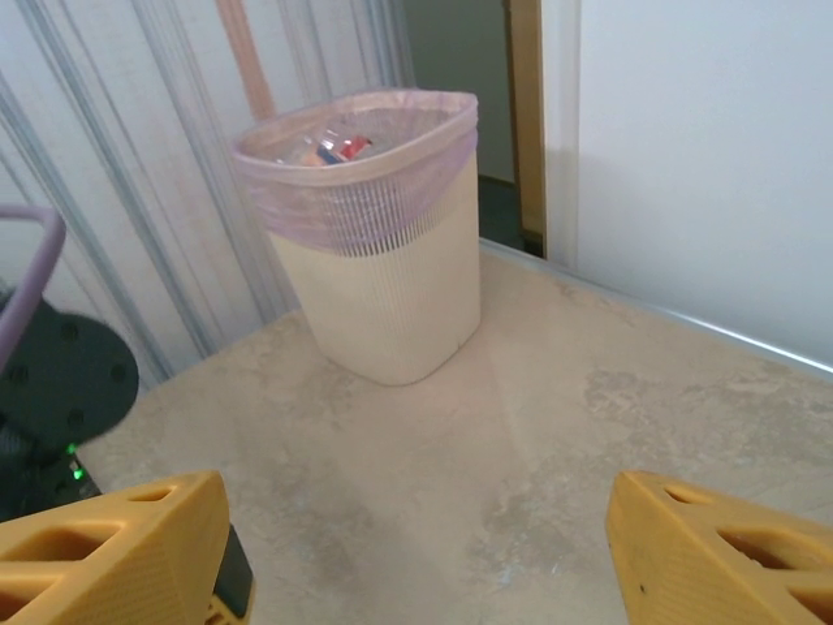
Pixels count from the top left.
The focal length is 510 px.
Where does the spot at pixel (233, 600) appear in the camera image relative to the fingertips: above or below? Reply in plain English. In the camera image, the spot at pixel (233, 600) is below the fingertips.
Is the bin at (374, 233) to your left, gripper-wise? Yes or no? yes
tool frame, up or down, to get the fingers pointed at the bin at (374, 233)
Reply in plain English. Shift down.
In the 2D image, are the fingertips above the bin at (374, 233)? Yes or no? No.
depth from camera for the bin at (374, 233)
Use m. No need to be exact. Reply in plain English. Somewhere near 0.52 meters.
